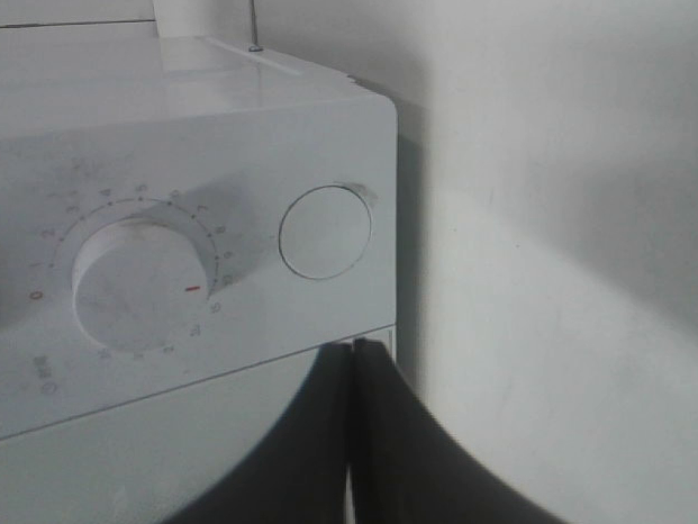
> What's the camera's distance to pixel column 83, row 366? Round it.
7 inches
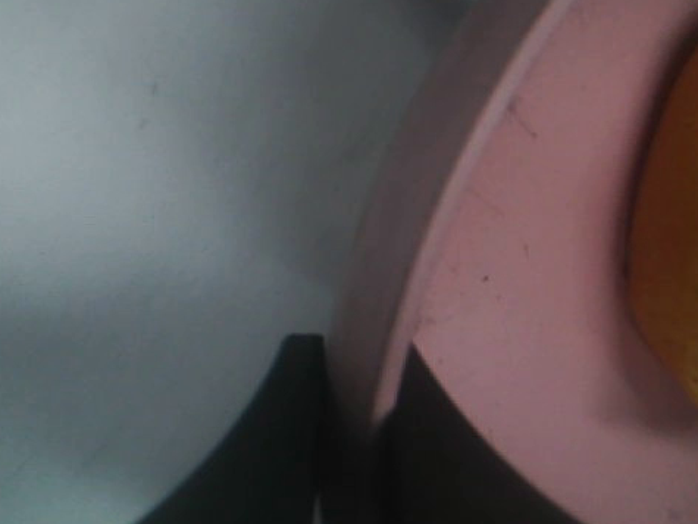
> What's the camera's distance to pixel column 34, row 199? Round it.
8 inches
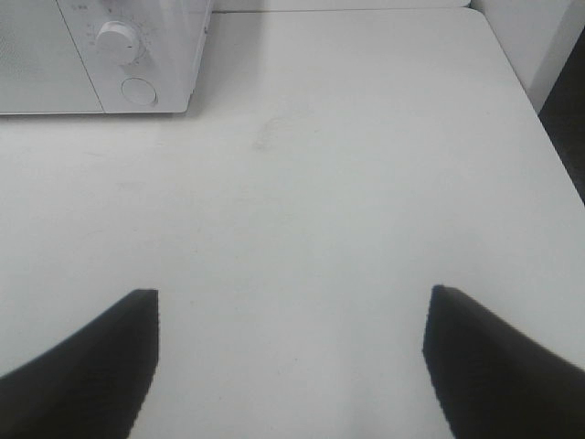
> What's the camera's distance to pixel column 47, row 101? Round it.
20 inches
